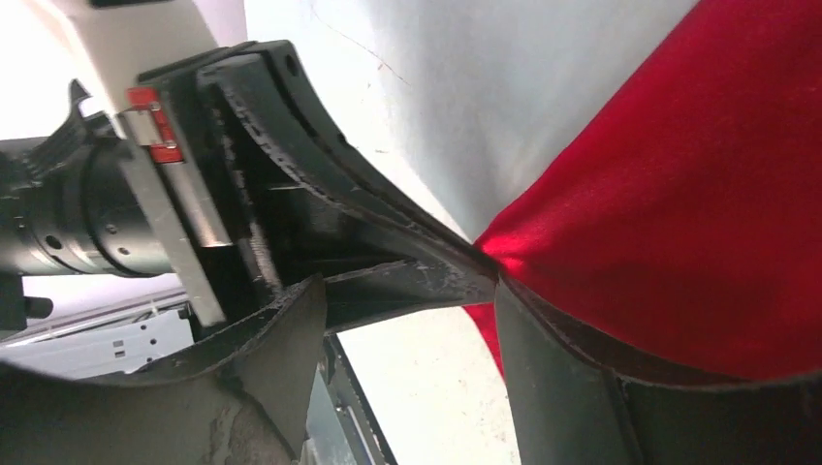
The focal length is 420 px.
Input: The red cloth near (660, 234), relative to the gripper: left side or right side?
Output: Right
